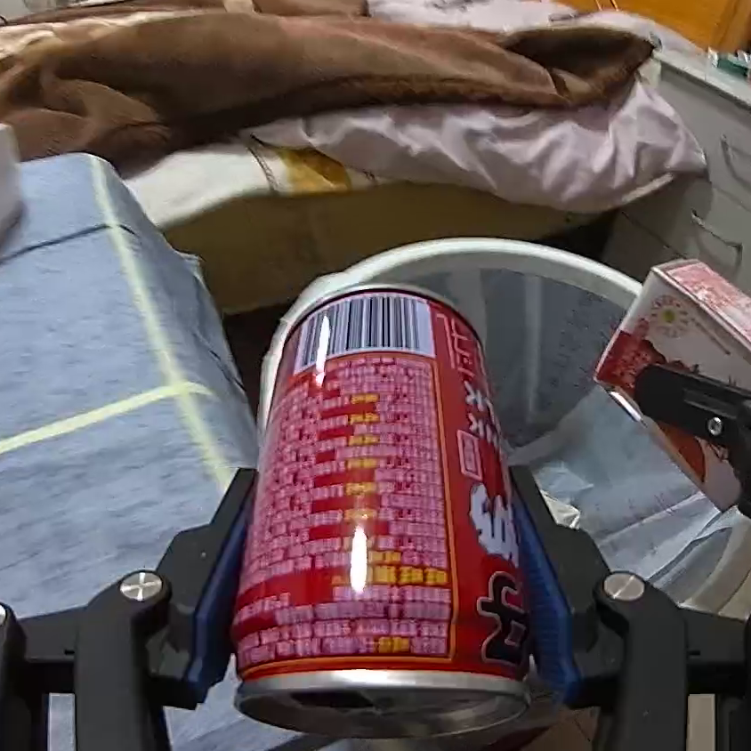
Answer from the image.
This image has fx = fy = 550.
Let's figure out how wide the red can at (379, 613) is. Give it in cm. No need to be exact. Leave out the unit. 4
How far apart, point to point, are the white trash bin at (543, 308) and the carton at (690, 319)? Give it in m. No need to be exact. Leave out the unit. 0.18
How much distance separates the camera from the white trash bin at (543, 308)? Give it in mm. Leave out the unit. 330
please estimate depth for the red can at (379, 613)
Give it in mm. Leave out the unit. 66
